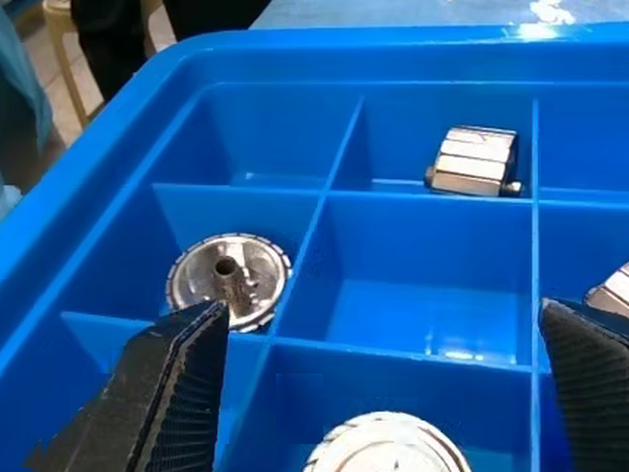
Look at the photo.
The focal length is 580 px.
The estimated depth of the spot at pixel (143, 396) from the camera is 0.070 meters.
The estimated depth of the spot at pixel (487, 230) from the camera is 0.154 meters.
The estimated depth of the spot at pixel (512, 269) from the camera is 0.160 meters.
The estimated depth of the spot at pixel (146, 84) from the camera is 0.180 meters.
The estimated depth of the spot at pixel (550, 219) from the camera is 0.146 meters.
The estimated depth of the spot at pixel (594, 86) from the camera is 0.167 meters.
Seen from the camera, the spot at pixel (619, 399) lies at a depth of 0.076 meters.
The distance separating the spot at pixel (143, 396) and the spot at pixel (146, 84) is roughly 0.132 meters.
